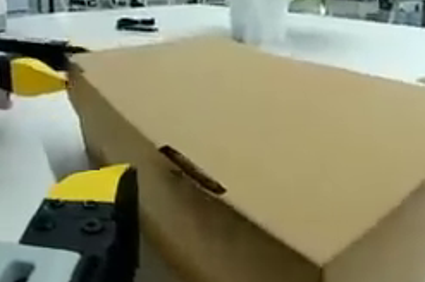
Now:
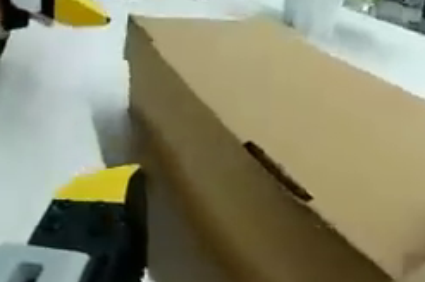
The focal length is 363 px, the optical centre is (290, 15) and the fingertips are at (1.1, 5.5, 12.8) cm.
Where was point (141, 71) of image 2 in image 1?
[88, 111]
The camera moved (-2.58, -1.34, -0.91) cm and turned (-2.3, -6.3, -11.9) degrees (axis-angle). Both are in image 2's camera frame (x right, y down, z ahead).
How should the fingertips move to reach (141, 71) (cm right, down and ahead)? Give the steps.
Same point in image 1: (88, 111)
Lens distortion: too large to triangulate
Depth ≈ 26.8 cm
Right of the camera ≈ -11.8 cm
Down from the camera ≈ 4.5 cm
Offset = (right, down, depth) - fingertips = (-11.8, 4.5, 26.8) - (1.1, 5.5, 12.8) = (-12.9, -1.0, 14.0) cm
Between the fingers? no
